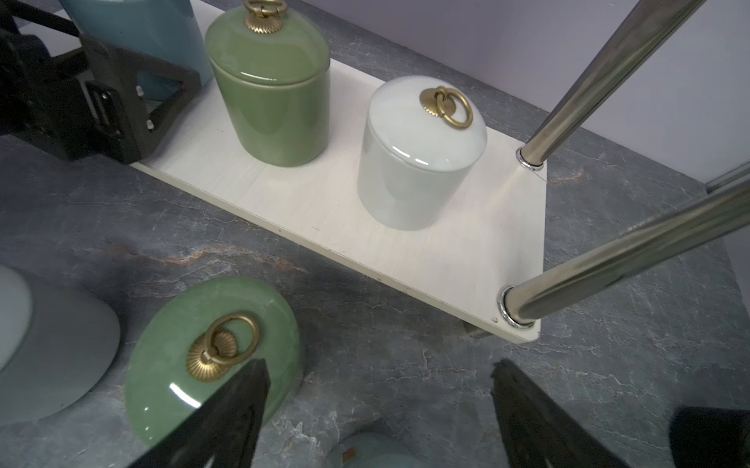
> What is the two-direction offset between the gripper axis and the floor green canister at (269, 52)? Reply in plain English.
Roughly 6.5 centimeters to the left and 10.5 centimeters up.
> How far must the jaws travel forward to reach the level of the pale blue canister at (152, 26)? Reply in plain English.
Close to 15.6 centimeters.
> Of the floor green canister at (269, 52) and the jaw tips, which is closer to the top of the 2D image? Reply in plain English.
The floor green canister at (269, 52) is closer to the top edge than the jaw tips.
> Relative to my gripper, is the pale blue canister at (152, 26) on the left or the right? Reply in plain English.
That's left.
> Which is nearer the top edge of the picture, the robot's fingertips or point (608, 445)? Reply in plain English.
The robot's fingertips are nearer the top of the picture than point (608, 445).
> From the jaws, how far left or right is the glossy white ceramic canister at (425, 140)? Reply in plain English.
My estimate is 2.5 centimeters to the right.
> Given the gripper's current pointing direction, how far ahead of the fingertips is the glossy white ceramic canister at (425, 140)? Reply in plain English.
Approximately 8.6 centimeters.
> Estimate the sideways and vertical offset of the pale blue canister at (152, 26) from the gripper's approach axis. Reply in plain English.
Aligning the claw with the pale blue canister at (152, 26) in the gripper frame takes 15.7 centimeters to the left and 12.3 centimeters up.
